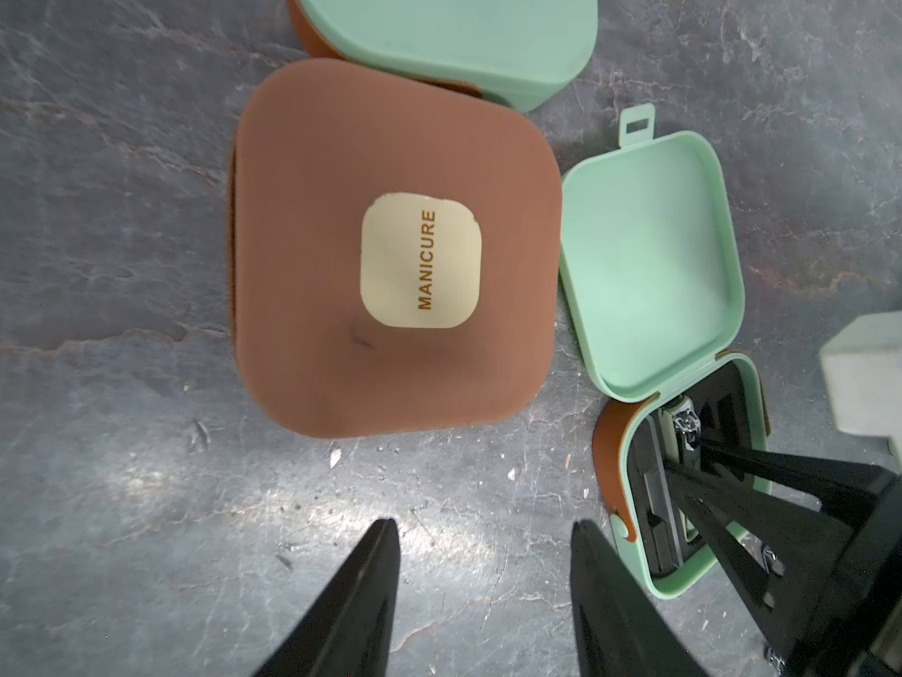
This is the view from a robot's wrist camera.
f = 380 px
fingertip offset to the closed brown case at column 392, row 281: Left: 2.8 centimetres, up: 4.7 centimetres and forward: 5.1 centimetres
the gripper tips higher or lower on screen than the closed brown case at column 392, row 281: Lower
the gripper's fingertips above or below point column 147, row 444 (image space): Below
